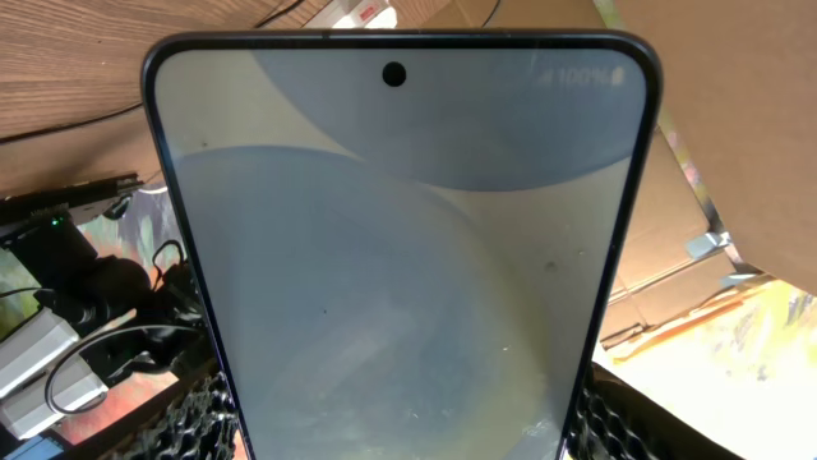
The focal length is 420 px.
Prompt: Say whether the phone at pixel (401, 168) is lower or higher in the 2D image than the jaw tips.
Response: Higher.

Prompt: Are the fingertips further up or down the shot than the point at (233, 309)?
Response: Down.

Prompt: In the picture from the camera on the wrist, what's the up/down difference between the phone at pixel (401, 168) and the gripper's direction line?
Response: 2 inches up.

